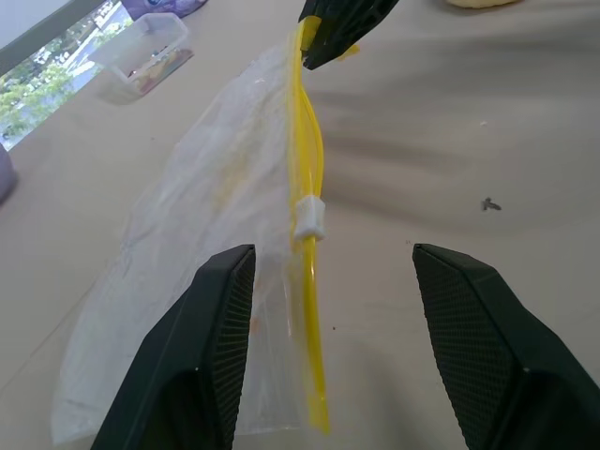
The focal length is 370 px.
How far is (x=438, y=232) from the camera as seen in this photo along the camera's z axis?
167 millimetres

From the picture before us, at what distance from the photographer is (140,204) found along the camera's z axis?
251 mm

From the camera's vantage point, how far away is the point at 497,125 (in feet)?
0.631

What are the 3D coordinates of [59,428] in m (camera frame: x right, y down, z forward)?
(-0.109, 0.092, 0.166)

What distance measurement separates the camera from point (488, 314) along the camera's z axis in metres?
0.066

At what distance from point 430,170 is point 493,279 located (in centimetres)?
12.8

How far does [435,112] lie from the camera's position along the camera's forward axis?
0.215 meters

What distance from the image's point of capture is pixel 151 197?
0.249 meters

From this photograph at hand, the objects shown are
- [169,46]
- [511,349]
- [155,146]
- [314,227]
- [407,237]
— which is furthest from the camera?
[169,46]

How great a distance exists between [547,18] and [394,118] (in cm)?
11.9

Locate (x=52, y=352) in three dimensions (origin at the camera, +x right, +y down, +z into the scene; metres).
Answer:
(-0.137, 0.070, 0.203)

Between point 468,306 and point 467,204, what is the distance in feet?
0.362

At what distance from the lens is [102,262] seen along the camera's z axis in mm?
234

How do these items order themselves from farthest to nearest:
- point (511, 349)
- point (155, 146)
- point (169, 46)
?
point (169, 46) → point (155, 146) → point (511, 349)

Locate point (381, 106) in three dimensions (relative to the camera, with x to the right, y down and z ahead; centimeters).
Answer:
(5.2, -7.7, 23.6)

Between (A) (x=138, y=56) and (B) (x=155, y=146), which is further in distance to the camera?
(A) (x=138, y=56)

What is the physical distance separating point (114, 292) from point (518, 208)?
21.2cm

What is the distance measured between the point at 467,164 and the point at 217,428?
6.68 inches

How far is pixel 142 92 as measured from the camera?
0.409 m

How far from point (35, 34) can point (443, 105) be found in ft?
2.312

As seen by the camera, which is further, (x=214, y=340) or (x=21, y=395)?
(x=21, y=395)

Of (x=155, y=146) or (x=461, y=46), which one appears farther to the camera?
(x=155, y=146)

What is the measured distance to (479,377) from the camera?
6.9 cm
